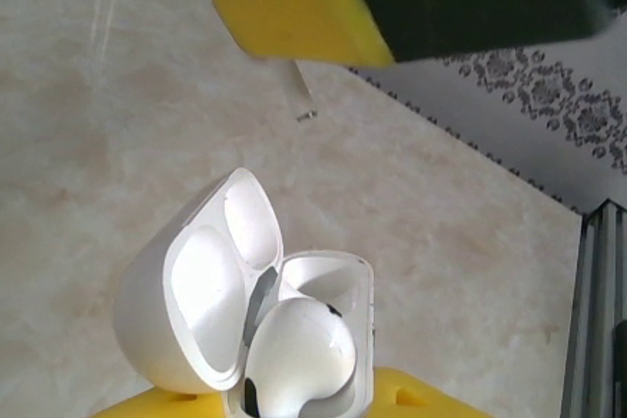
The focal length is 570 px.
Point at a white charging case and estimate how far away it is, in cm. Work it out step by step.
Location: (198, 291)
Edge pixels: (152, 240), (368, 407)
Apparent span = √((368 - 152)² + (407 - 240)²) = 273 px
Actual span ≈ 3.7 cm
Distance from the camera = focal length × actual span / apparent span = 570 × 3.7 / 273 = 7.7 cm
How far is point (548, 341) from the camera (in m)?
0.441
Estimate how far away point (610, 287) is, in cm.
53.0
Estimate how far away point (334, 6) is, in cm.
9.1
